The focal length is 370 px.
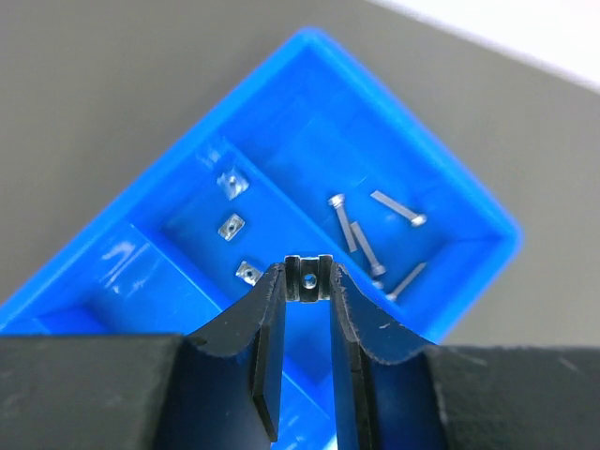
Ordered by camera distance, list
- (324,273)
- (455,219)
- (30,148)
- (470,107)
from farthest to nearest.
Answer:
(470,107)
(30,148)
(455,219)
(324,273)

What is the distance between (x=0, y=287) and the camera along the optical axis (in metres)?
0.28

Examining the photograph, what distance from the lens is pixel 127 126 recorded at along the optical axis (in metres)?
0.30

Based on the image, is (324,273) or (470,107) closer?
(324,273)

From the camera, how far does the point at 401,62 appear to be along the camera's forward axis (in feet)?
1.08

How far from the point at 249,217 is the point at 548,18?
296 millimetres

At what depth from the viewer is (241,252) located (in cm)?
29.7

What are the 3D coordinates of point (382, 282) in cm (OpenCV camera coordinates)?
(6.5, 4.7, 30.5)

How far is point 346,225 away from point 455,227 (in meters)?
0.08

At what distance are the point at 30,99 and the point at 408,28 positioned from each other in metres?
0.33

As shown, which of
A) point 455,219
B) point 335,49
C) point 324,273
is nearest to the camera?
point 324,273

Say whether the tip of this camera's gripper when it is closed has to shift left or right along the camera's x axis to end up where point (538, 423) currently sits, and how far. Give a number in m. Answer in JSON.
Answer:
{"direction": "right", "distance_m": 0.018}

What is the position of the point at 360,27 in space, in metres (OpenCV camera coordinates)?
(0.050, -0.179, 0.329)

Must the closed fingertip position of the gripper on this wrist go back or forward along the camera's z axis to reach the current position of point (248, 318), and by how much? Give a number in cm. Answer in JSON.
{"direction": "back", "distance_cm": 6.0}

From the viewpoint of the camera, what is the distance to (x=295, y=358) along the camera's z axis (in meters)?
0.29

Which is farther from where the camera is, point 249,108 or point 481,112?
point 481,112

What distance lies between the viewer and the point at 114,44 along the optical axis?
0.31 metres

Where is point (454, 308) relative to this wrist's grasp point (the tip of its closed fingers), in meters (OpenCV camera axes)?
(0.092, 0.033, 0.078)

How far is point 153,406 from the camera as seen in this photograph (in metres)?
0.03

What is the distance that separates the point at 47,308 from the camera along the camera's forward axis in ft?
0.76

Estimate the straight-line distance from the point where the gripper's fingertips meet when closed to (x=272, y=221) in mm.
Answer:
157

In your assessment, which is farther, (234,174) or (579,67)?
(579,67)

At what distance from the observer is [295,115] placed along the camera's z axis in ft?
1.02

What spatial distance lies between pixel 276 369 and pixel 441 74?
1.088 ft

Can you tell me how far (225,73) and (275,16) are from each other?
2.75 inches

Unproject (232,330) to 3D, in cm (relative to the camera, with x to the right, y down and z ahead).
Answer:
(-1.6, 2.3, 8.1)

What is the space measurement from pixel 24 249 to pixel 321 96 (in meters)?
0.26
